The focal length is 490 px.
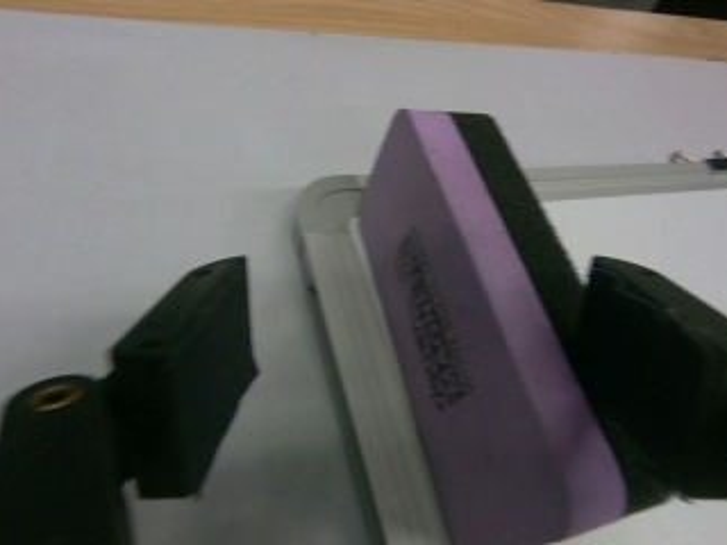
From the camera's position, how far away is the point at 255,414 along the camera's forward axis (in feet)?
0.454

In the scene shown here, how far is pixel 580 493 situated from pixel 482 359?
0.032m

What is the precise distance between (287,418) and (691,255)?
179 mm

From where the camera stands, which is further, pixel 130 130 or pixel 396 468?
pixel 130 130

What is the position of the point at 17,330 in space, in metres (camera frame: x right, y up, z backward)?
(-0.096, -0.016, -0.137)

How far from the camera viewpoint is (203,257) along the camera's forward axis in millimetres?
162

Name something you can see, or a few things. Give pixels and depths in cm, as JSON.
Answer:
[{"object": "eraser", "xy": [480, 341], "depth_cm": 10.8}]

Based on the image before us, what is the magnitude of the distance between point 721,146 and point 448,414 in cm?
26.5

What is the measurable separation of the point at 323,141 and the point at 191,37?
0.278 ft

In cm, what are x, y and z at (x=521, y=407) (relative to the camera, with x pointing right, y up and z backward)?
(3.1, -2.7, -9.6)

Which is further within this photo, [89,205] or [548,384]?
[89,205]

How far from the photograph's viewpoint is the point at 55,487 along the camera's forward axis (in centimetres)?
5.3

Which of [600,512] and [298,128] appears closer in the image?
[600,512]

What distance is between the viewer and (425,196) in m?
0.125

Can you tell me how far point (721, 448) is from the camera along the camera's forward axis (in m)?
0.065

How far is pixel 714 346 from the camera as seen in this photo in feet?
0.206

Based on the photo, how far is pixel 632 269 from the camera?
0.082 metres

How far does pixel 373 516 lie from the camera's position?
129 mm
